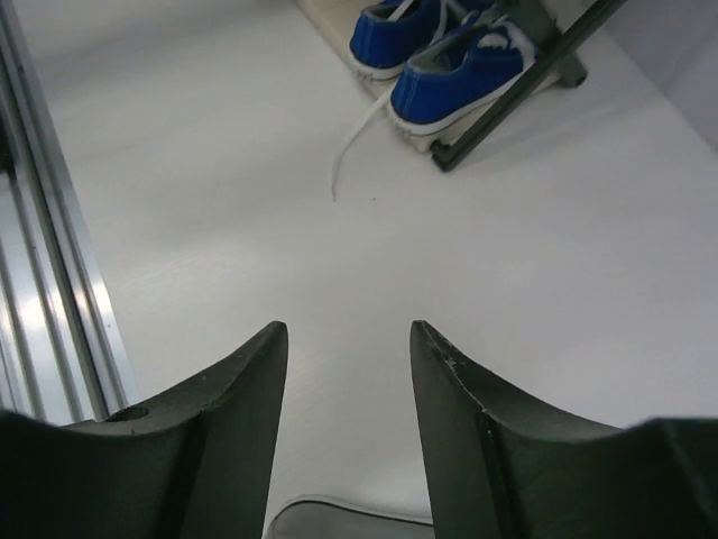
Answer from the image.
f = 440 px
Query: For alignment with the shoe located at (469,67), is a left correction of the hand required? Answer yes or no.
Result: no
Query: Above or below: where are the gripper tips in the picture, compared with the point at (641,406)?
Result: above
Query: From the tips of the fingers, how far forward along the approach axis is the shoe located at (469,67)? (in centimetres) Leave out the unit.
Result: 36.6
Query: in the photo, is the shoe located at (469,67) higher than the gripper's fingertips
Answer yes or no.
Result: yes
